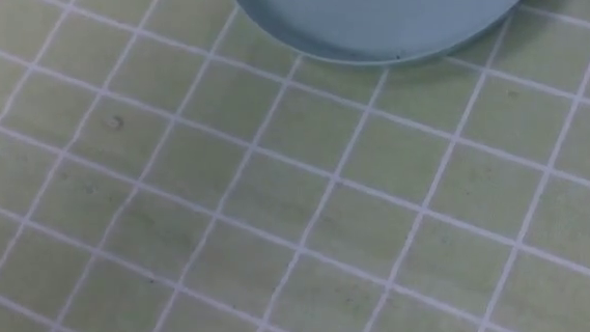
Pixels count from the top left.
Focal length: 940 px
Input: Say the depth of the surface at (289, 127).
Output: It's about 483 mm away.
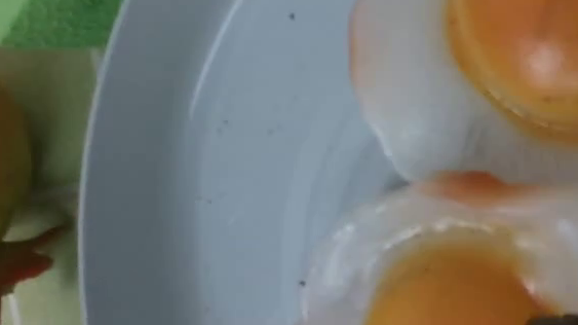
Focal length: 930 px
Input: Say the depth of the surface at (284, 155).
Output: It's about 177 mm away.
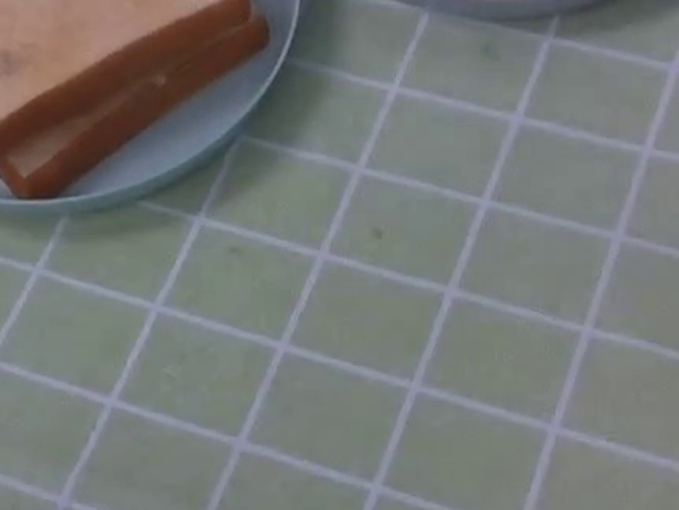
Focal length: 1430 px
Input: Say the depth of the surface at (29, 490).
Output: It's about 471 mm away.
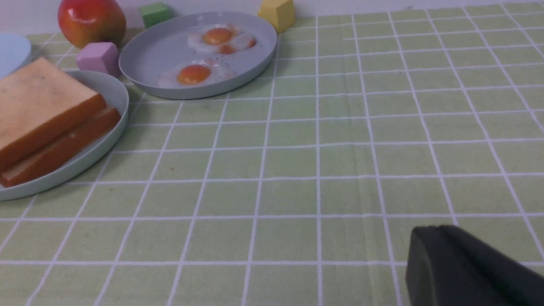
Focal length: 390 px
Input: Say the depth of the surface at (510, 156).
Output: It's about 314 mm away.
